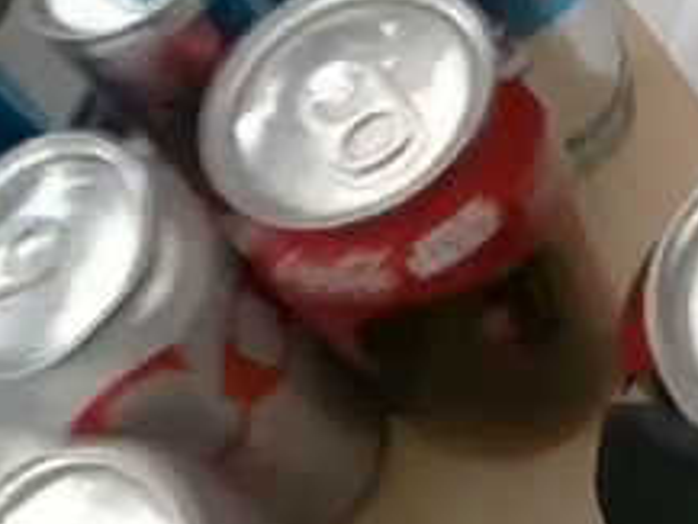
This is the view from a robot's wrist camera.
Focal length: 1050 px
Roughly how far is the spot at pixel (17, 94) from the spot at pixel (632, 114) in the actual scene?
0.167 m
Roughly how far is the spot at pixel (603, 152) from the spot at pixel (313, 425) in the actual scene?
0.118 m
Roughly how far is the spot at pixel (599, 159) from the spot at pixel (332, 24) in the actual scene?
0.128 m
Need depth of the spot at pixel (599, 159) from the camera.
0.298 m
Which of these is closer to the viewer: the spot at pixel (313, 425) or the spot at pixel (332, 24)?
The spot at pixel (332, 24)
